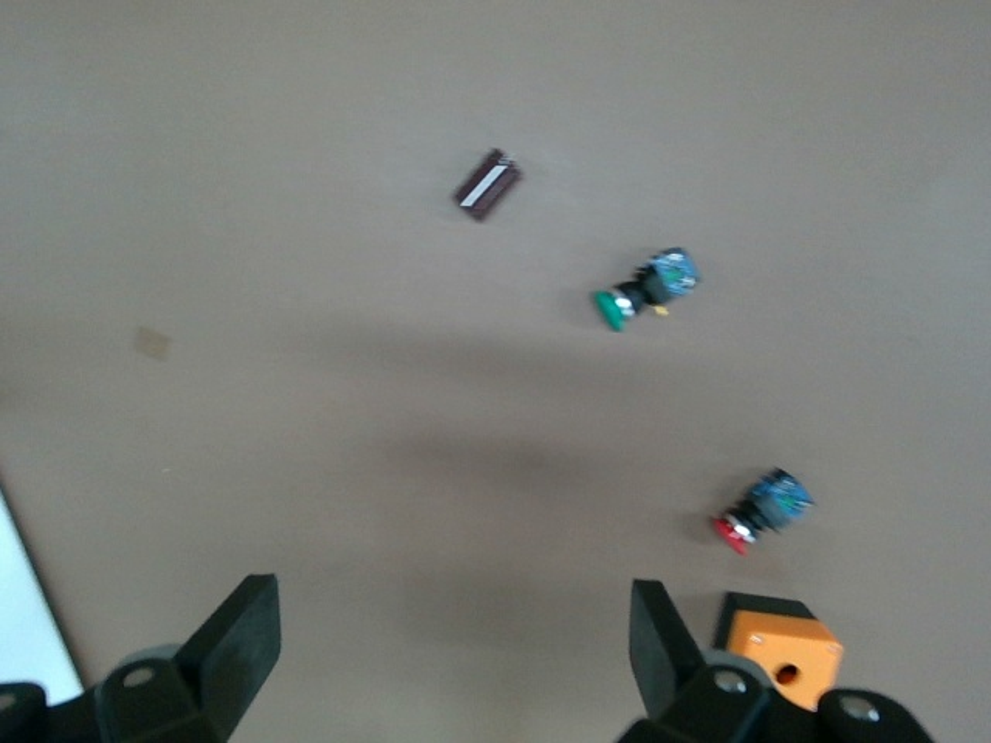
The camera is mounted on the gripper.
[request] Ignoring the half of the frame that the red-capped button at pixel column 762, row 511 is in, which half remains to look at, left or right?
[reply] left
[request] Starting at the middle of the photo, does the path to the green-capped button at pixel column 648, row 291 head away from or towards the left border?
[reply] away from
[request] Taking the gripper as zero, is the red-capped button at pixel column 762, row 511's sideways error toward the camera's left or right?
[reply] right
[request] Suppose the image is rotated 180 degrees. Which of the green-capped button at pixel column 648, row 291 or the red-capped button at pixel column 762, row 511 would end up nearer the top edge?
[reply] the red-capped button
